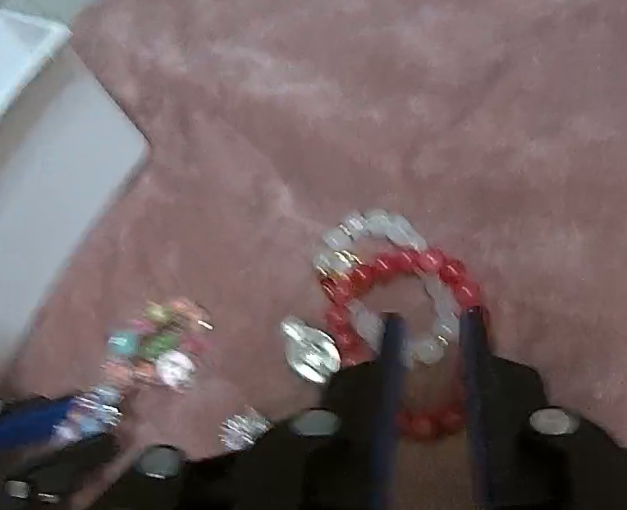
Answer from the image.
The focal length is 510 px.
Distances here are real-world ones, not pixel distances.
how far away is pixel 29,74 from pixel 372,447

My estimate is 21.5 cm.

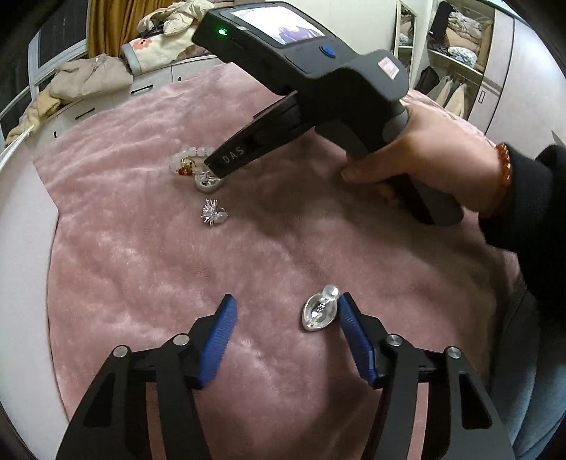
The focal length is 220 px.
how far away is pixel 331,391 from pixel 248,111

My estimate is 26.7 cm.

